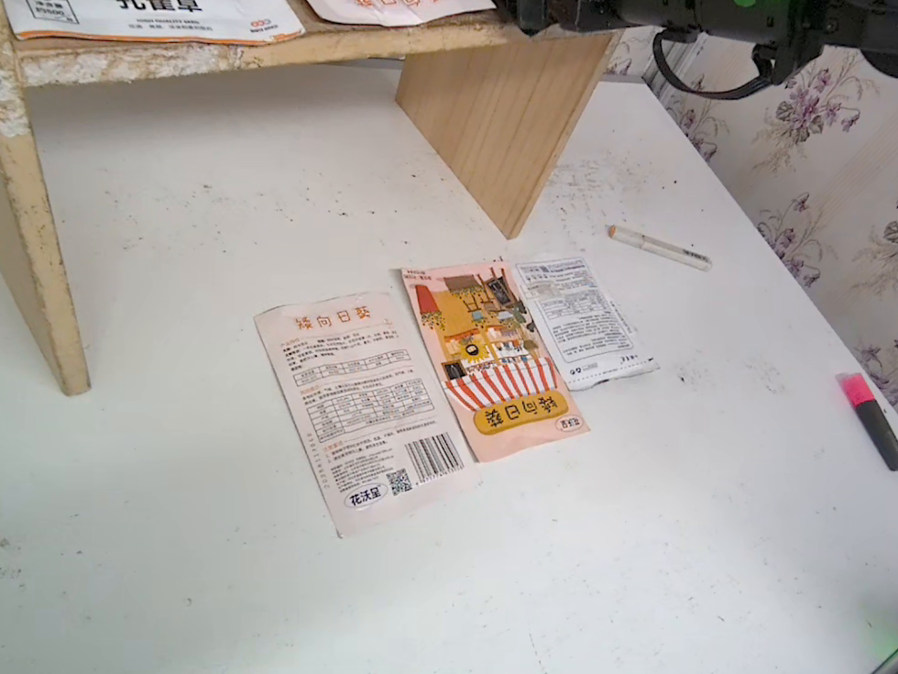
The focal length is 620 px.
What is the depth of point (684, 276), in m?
0.69
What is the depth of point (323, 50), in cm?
29.4
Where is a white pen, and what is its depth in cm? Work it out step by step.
Location: (629, 237)
Edge pixels: (606, 229), (710, 265)
Size in pixels = sqrt((710 - 606)^2 + (265 - 229)^2) = 110 px
Physical size ≈ 13.0 cm
Distance from the camera = focal length * physical size / size in pixels = 620 * 13.0 / 110 = 73.3 cm
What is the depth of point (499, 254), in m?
0.59
